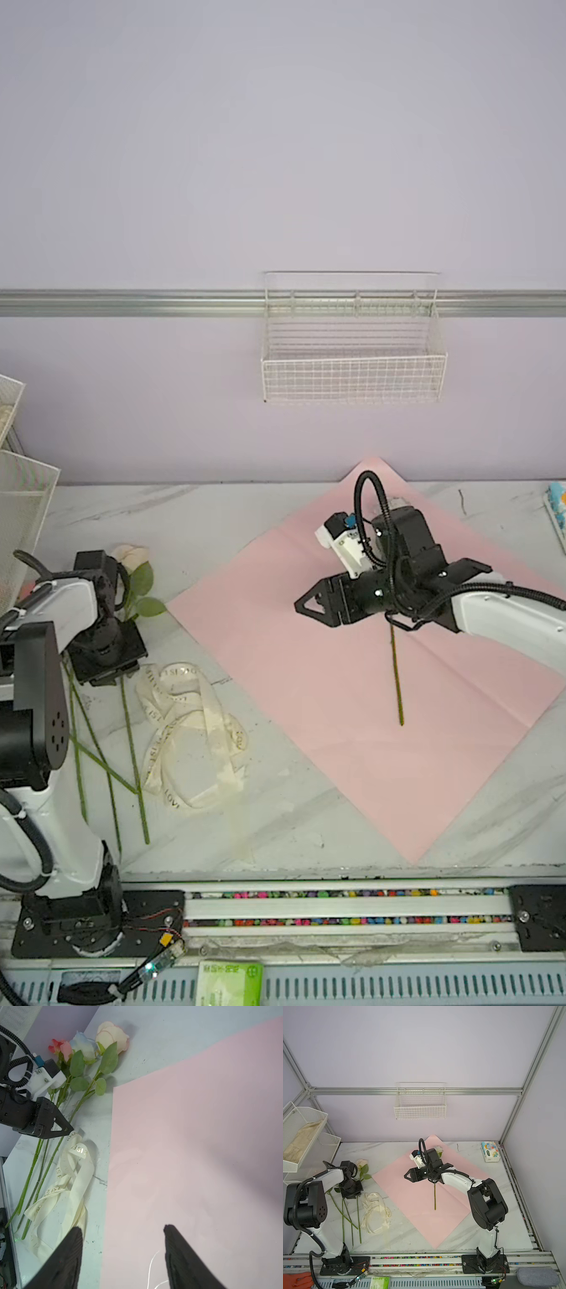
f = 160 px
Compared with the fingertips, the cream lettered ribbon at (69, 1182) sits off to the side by 3.8in left.
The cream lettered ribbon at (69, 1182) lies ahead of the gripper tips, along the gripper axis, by 7.2in.
